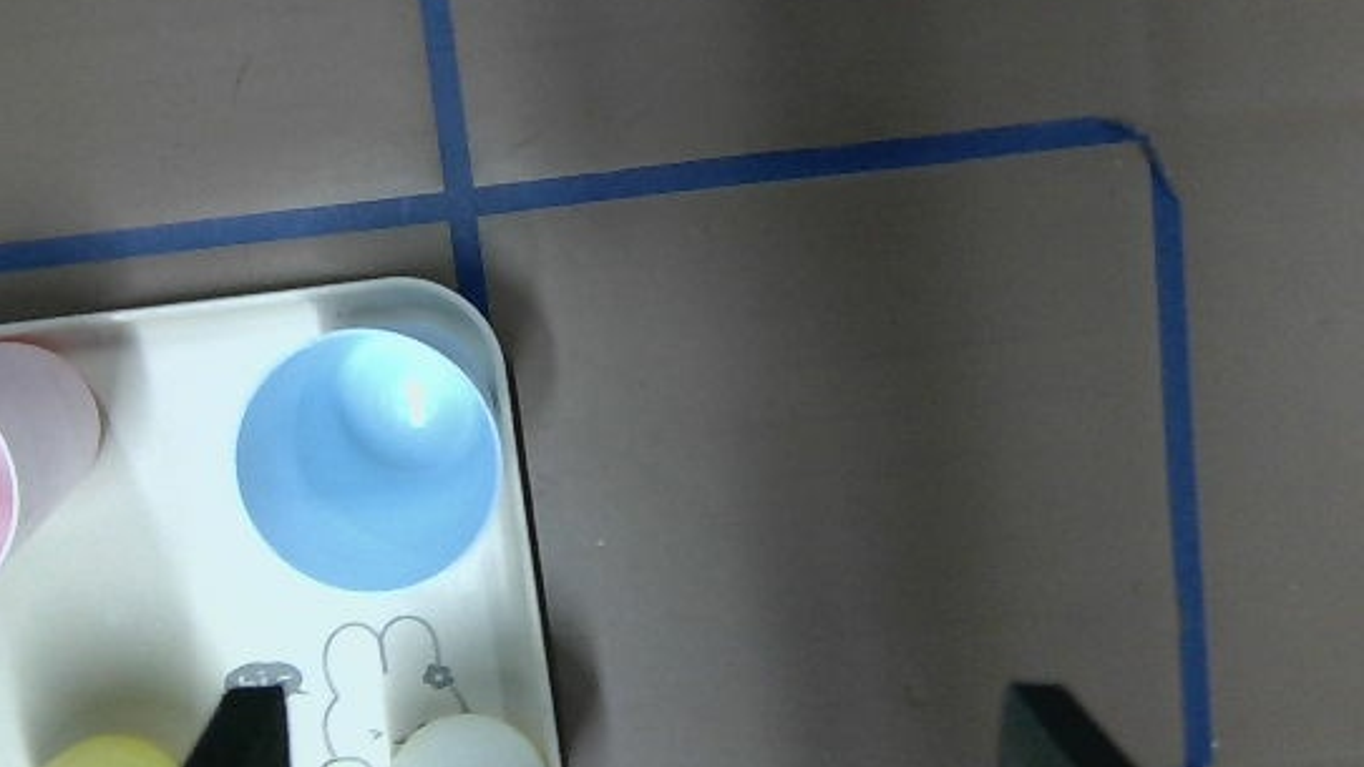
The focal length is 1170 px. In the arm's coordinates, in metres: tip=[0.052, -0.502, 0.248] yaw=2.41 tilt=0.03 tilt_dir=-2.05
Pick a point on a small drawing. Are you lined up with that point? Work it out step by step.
Small drawing: pixel (373, 725)
Going straight down, the gripper lands at: (612, 394)
Offset right in the picture ≈ -0.089 m
Offset up in the picture ≈ -0.121 m
Picture right, in the arm's axes = (cos(yaw), sin(yaw)) = (cos(2.41), sin(2.41)) = (-0.744, 0.668)
Picture up, in the arm's axes = (-sin(yaw), cos(yaw)) = (-0.668, -0.744)
Move = offset right × picture right + offset up × picture up = -0.089 × (-0.744, 0.668) + (-0.121) × (-0.668, -0.744) = (0.147, 0.031) m
Target = tip + move = (0.052, -0.502) + (0.147, 0.031) = (0.199, -0.471) m
Distance to move = √(0.147² + 0.031²) = 0.150 m
Lined up (within 0.02 m)? 0.150 ≥ 0.02, so no
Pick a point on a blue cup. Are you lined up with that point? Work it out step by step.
Blue cup: pixel (366, 458)
Going straight down, the gripper lands at: (612, 394)
Offset right in the picture ≈ -0.086 m
Offset up in the picture ≈ -0.021 m
Picture right, in the arm's axes = (cos(yaw), sin(yaw)) = (cos(2.41), sin(2.41)) = (-0.744, 0.668)
Picture up, in the arm's axes = (-sin(yaw), cos(yaw)) = (-0.668, -0.744)
Move = offset right × picture right + offset up × picture up = -0.086 × (-0.744, 0.668) + (-0.021) × (-0.668, -0.744) = (0.078, -0.042) m
Target = tip + move = (0.052, -0.502) + (0.078, -0.042) = (0.130, -0.544) m
Distance to move = √(0.078² + (-0.042)²) = 0.089 m
Lined up (within 0.02 m)? 0.089 ≥ 0.02, so no
